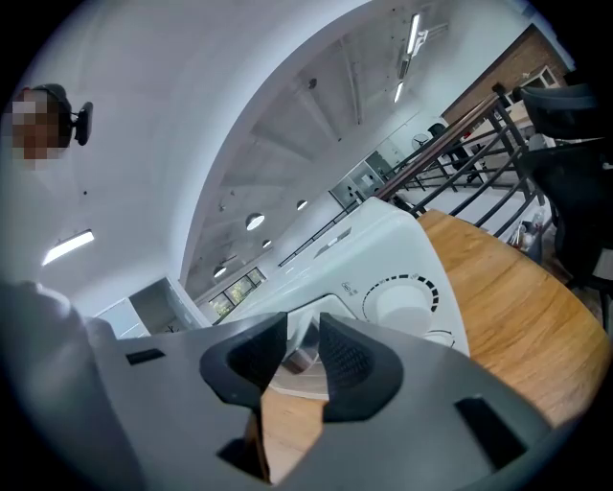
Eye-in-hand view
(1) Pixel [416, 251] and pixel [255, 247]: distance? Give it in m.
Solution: About 6.55 m
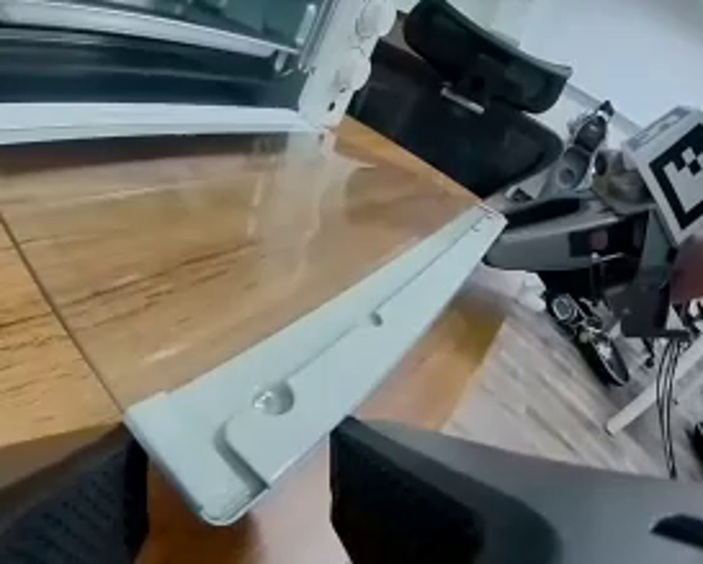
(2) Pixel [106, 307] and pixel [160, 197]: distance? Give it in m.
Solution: About 0.10 m
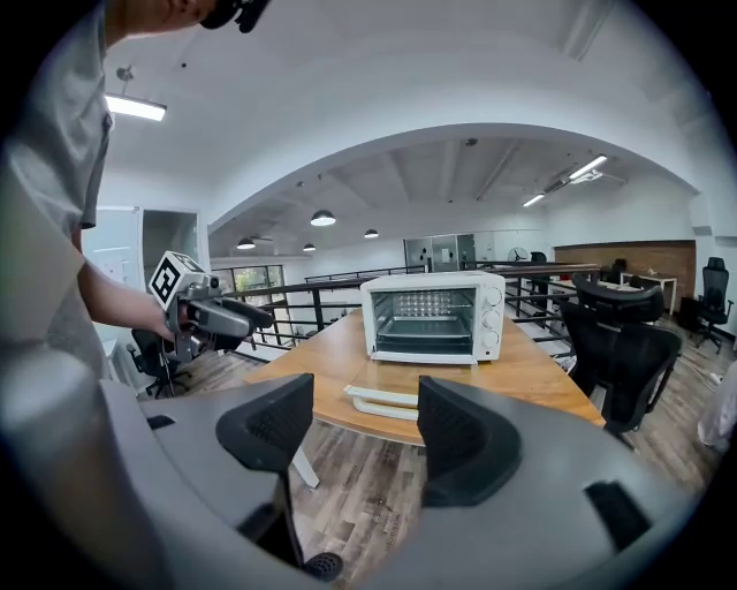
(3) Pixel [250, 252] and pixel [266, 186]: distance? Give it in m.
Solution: About 4.51 m
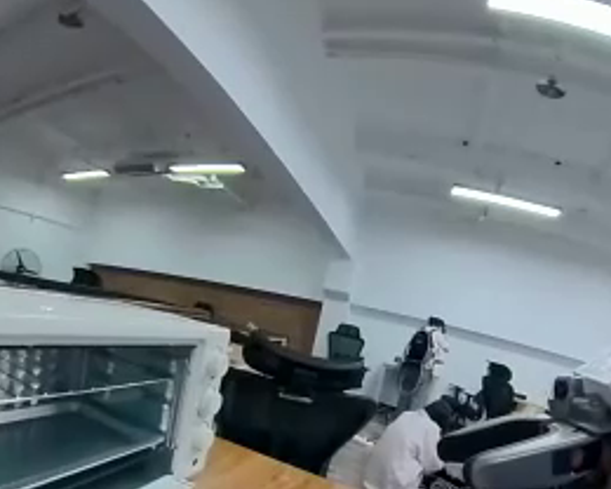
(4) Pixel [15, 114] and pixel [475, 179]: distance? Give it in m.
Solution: About 6.68 m
